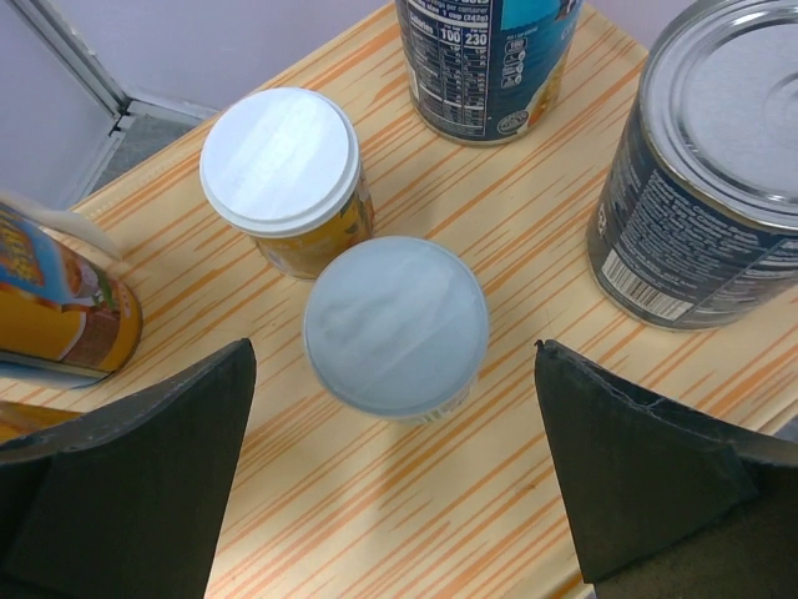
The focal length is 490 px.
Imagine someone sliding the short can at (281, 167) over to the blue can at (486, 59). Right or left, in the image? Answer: right
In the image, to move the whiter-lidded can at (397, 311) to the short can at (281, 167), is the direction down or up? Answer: up
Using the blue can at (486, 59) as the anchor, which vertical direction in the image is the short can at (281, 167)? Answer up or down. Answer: down
